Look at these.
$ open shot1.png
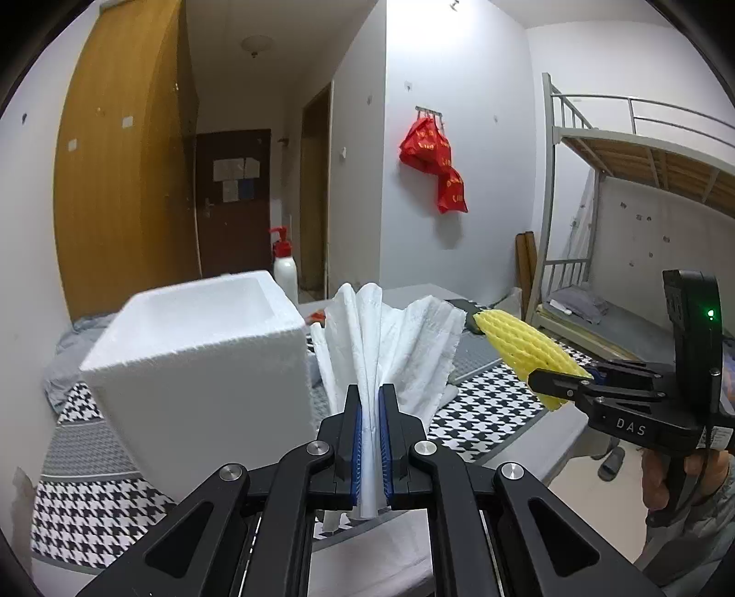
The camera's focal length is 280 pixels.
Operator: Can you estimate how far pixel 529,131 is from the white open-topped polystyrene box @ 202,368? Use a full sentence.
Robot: Taking depth into account, the white open-topped polystyrene box @ 202,368 and pixel 529,131 are 2.80 m apart.
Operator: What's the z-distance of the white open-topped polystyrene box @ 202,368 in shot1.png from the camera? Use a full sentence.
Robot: Looking through the camera, the white open-topped polystyrene box @ 202,368 in shot1.png is about 0.16 m away.
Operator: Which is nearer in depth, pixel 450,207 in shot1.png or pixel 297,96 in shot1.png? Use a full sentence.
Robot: Of pixel 450,207 in shot1.png and pixel 297,96 in shot1.png, the shallower in depth is pixel 450,207 in shot1.png.
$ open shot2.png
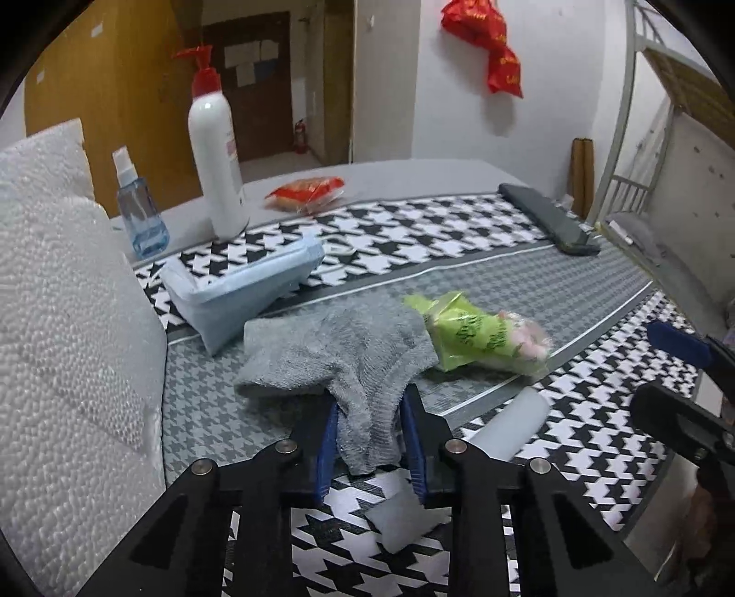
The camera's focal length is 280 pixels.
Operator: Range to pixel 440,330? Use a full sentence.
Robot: As far as I can tell, pixel 440,330 is 0.13 m from the camera.
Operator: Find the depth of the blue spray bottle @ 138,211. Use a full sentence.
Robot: The blue spray bottle @ 138,211 sits 0.21 m from the camera.
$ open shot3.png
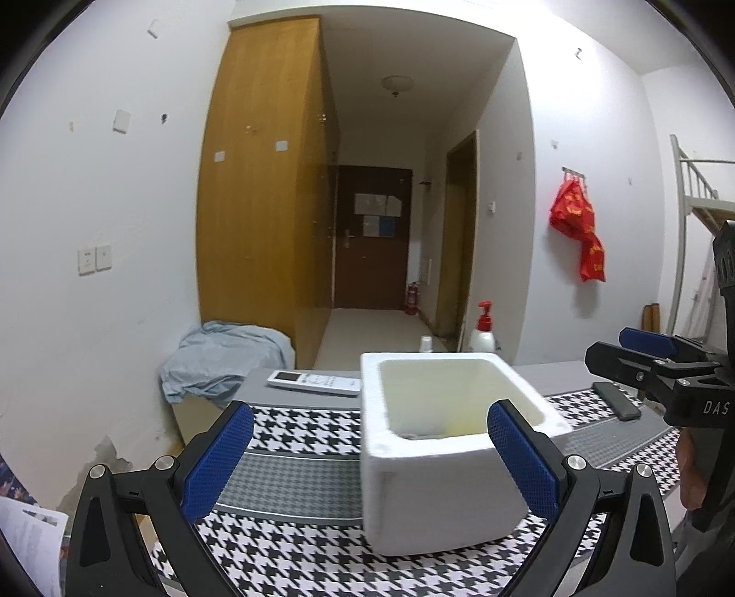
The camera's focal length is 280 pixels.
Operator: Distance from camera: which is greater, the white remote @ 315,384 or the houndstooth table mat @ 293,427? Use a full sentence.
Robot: Looking at the white remote @ 315,384 and the houndstooth table mat @ 293,427, the one further back is the white remote.
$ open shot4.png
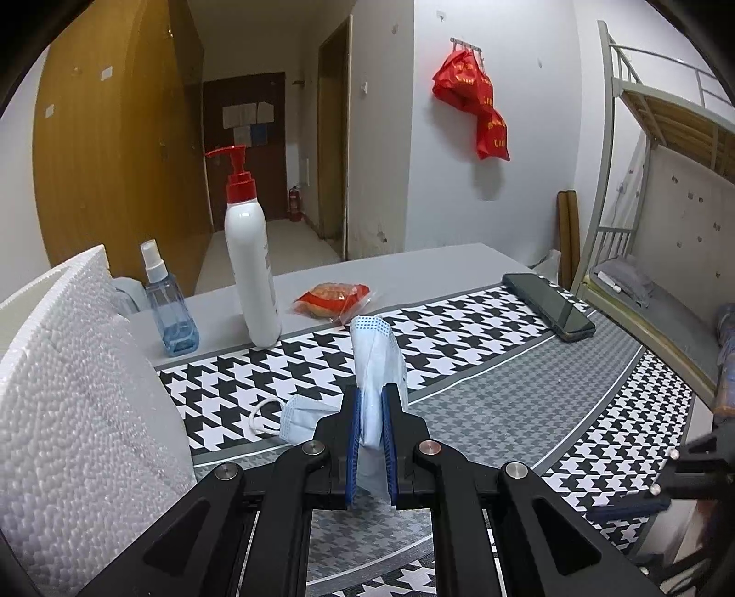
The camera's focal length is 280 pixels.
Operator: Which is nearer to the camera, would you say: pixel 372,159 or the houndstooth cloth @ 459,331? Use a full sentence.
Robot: Looking at pixel 372,159 and the houndstooth cloth @ 459,331, what sits nearer the lens is the houndstooth cloth @ 459,331.
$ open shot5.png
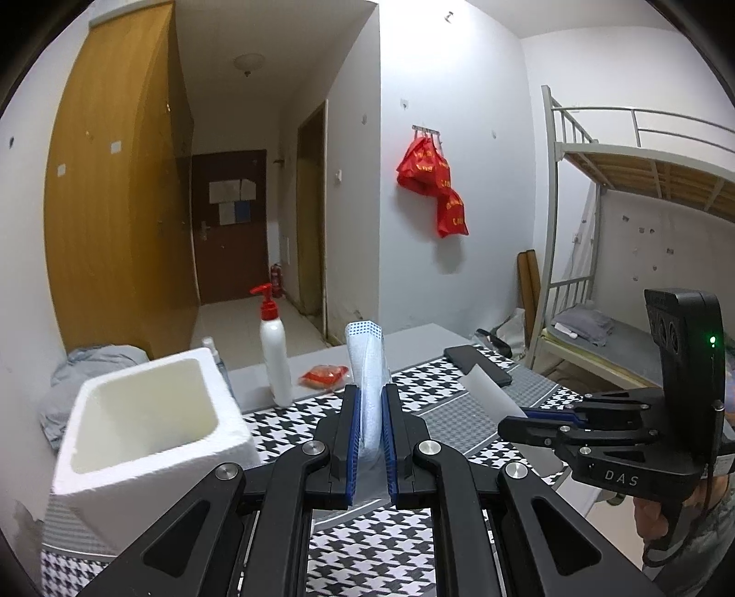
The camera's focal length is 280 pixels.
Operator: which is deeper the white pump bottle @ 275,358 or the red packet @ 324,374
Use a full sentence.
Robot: When the white pump bottle @ 275,358 and the red packet @ 324,374 are compared by camera distance, the farther is the red packet.
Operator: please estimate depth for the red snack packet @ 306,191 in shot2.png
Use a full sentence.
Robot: From the lens, the red snack packet @ 306,191 in shot2.png is about 0.27 m away.
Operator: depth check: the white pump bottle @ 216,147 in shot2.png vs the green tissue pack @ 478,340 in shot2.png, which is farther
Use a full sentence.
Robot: Of the white pump bottle @ 216,147 in shot2.png and the green tissue pack @ 478,340 in shot2.png, the more distant from the viewpoint is the white pump bottle.
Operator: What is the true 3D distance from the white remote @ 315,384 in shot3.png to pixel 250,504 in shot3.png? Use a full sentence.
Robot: Measured point to point, the white remote @ 315,384 in shot3.png and pixel 250,504 in shot3.png are 0.29 m apart.
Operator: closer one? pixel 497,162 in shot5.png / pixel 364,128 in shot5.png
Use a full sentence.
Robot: Looking at pixel 497,162 in shot5.png and pixel 364,128 in shot5.png, what sits nearer the lens is pixel 364,128 in shot5.png.
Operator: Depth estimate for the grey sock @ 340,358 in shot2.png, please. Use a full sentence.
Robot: Along the camera's viewing axis, the grey sock @ 340,358 in shot2.png is 0.11 m out.
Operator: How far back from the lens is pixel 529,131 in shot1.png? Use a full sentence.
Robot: The range from the camera to pixel 529,131 in shot1.png is 1.79 m.
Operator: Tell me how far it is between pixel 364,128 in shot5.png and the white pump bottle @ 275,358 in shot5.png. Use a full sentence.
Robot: Pixel 364,128 in shot5.png and the white pump bottle @ 275,358 in shot5.png are 1.54 m apart.
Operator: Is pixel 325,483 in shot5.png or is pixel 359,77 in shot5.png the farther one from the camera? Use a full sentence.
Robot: Looking at pixel 325,483 in shot5.png and pixel 359,77 in shot5.png, the one further back is pixel 359,77 in shot5.png.
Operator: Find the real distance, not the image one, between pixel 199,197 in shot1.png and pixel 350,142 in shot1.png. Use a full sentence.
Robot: Between pixel 199,197 in shot1.png and pixel 350,142 in shot1.png, the distance is 2.57 m.
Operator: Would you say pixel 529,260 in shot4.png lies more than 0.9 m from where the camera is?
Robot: yes
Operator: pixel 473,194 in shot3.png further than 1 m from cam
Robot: yes
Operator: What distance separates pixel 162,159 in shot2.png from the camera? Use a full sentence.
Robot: From the lens, pixel 162,159 in shot2.png is about 1.14 m away.
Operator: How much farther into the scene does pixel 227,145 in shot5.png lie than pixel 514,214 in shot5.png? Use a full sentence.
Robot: Seen from the camera, pixel 227,145 in shot5.png lies further off than pixel 514,214 in shot5.png by about 0.95 m.
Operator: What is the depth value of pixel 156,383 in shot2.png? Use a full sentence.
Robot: The distance between the lens and pixel 156,383 in shot2.png is 0.13 m.
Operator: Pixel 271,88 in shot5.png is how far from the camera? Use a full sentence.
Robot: In camera coordinates, pixel 271,88 in shot5.png has a depth of 2.22 m.
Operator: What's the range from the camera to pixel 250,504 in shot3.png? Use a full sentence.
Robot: Pixel 250,504 in shot3.png appears at a camera distance of 0.27 m.
